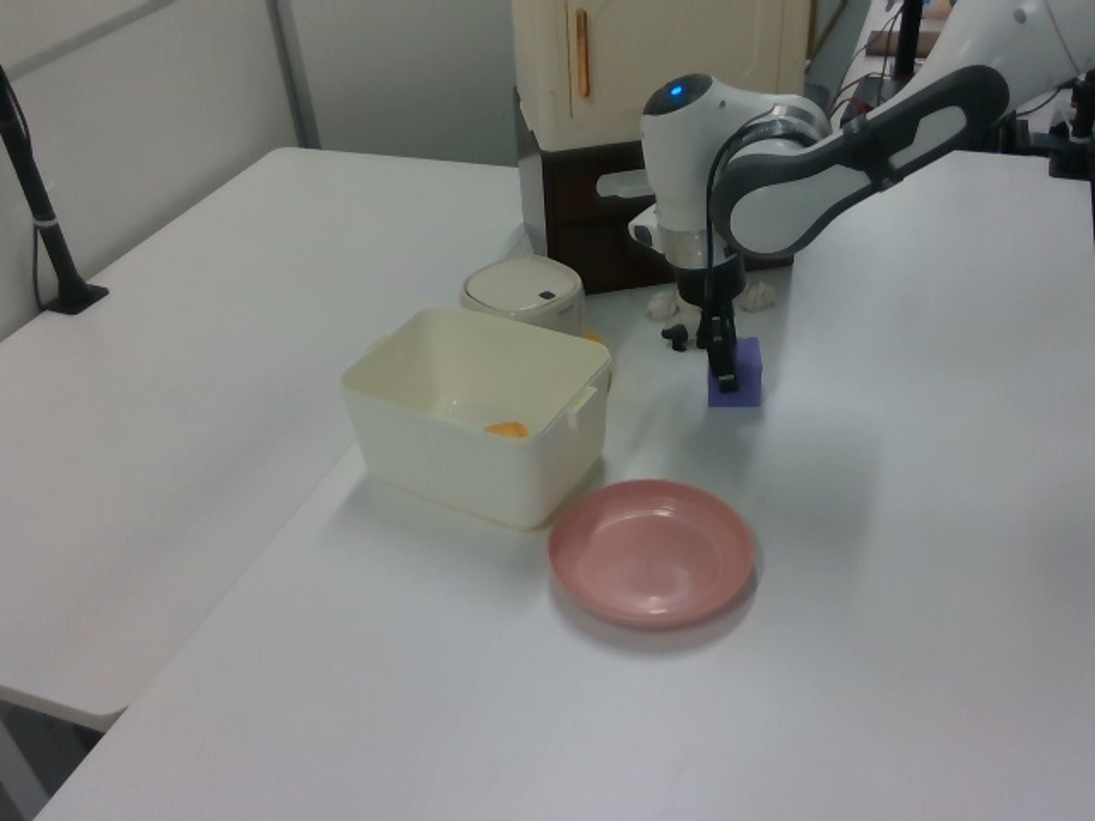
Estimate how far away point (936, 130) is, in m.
0.855
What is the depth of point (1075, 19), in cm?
80.7
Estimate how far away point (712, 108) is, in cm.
97.3
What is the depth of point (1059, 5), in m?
0.808
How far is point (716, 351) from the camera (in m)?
1.114
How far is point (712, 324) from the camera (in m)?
1.121
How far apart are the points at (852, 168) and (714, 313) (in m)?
0.267
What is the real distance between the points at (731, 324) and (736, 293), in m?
0.044
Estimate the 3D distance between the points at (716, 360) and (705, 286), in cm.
8.2
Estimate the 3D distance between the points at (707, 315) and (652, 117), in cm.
23.3
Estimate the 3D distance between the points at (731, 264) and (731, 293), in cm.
3.4
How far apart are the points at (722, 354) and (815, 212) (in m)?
0.239
